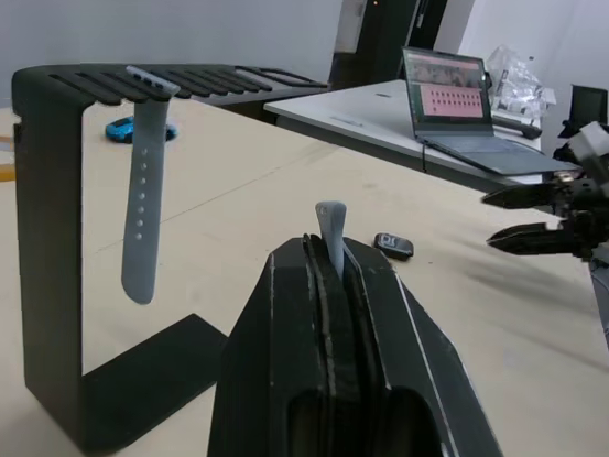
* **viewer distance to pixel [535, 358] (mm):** 336
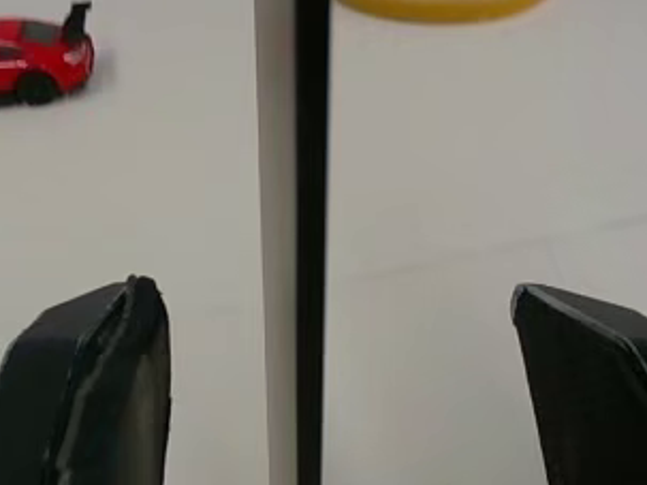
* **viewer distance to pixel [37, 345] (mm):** 70
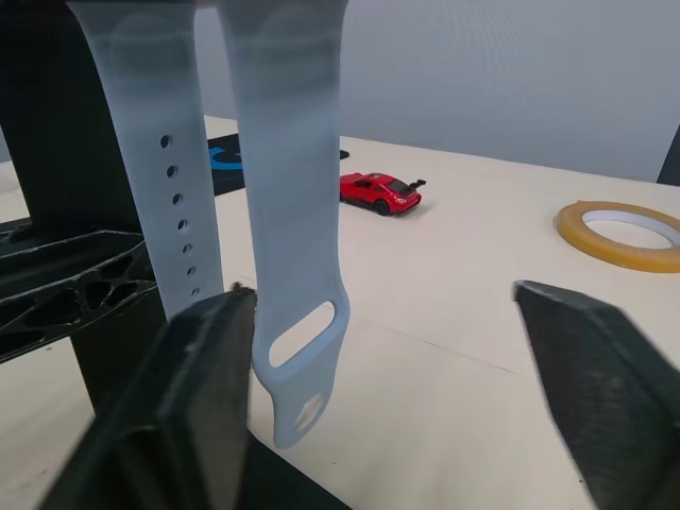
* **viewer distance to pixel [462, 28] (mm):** 631
